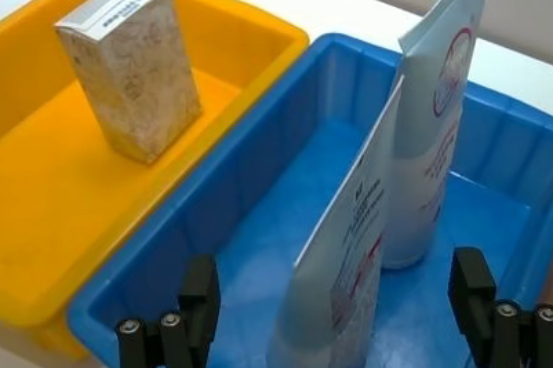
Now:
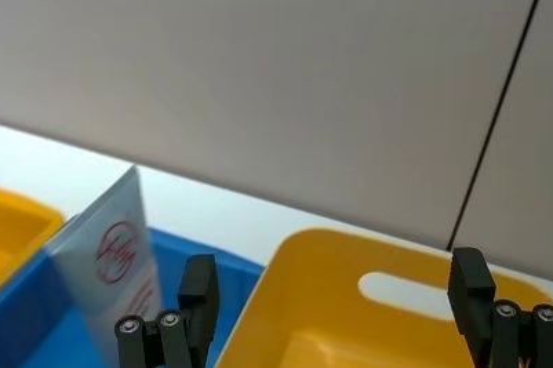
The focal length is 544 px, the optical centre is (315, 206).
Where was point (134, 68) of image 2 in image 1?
out of view
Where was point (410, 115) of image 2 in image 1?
out of view
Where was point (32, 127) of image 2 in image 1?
out of view
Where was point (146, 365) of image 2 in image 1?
on the gripper
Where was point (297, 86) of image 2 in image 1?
out of view
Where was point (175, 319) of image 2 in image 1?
on the gripper
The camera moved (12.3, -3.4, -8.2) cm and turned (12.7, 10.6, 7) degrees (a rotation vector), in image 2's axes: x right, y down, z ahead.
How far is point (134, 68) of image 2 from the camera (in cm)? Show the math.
In image 1: out of view, so can't triangulate
Estimated depth ≈ 51.8 cm
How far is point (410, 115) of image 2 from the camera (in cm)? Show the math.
In image 1: out of view, so can't triangulate
Estimated depth ≈ 45.8 cm
